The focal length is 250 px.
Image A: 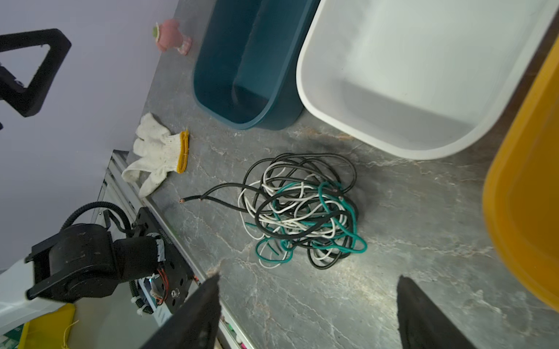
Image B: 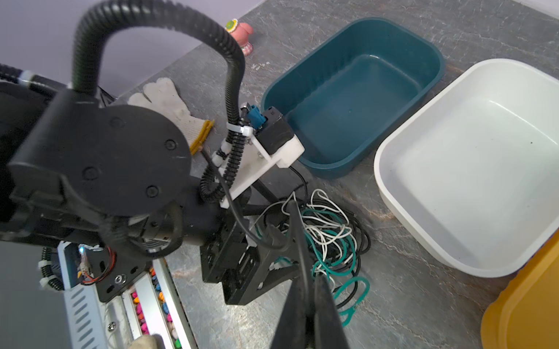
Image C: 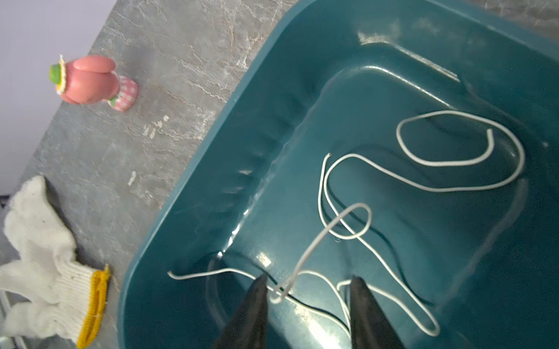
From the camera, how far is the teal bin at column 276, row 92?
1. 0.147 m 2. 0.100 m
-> 1
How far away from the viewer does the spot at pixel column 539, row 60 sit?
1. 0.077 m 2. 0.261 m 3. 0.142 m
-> 1
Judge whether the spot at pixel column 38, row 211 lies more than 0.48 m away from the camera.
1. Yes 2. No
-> 2
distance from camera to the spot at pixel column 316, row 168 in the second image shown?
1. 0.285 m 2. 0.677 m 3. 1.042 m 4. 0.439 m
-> 1
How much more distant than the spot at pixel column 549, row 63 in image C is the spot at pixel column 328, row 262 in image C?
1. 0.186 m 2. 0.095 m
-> 2
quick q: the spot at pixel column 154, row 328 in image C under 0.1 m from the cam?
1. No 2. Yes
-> 1
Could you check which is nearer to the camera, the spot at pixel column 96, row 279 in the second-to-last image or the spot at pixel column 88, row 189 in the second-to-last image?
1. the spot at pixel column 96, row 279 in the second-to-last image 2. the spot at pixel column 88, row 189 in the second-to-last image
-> 2
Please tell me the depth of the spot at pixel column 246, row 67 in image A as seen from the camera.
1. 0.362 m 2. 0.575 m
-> 1
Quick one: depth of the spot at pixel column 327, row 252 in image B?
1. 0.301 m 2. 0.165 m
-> 1
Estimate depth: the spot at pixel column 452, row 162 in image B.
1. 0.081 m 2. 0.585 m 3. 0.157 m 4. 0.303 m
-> 4
